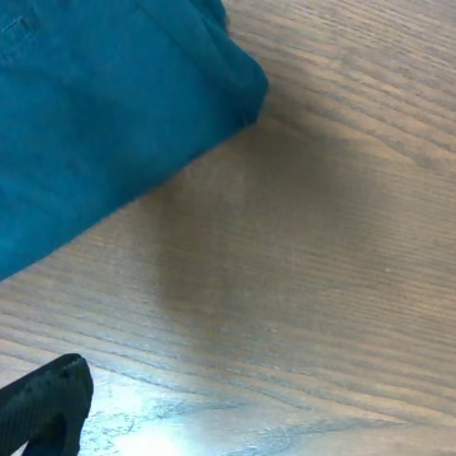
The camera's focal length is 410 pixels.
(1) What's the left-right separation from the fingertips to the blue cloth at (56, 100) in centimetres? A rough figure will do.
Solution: left by 13
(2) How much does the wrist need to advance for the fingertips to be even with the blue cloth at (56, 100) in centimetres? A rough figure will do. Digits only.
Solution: 17
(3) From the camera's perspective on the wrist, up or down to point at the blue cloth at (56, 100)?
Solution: up
